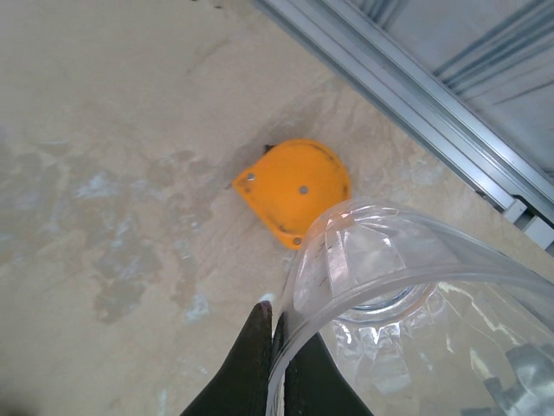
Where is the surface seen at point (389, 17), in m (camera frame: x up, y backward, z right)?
(0.130, -0.233, 0.079)

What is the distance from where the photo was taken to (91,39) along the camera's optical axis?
0.213 meters

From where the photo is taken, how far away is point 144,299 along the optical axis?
0.726 feet

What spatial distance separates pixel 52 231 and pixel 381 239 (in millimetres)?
212

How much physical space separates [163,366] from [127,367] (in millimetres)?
23

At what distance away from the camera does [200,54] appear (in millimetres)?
213

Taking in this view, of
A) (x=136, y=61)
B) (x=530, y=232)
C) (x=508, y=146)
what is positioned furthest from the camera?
(x=508, y=146)

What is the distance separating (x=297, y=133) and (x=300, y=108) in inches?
0.63

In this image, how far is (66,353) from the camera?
0.222 meters

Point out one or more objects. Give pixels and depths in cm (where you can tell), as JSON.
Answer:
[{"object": "clear cup", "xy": [408, 261]}, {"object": "desk", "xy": [104, 131], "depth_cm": 21.6}]

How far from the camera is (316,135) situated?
0.216m

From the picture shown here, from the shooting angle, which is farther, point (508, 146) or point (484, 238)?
point (508, 146)

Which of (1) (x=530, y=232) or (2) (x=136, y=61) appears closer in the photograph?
(2) (x=136, y=61)

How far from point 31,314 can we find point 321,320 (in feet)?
0.795

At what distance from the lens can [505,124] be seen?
0.241 metres

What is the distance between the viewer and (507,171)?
245 mm

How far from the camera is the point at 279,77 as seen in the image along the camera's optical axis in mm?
214

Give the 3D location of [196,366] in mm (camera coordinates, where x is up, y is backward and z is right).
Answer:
(-104, -221, -52)
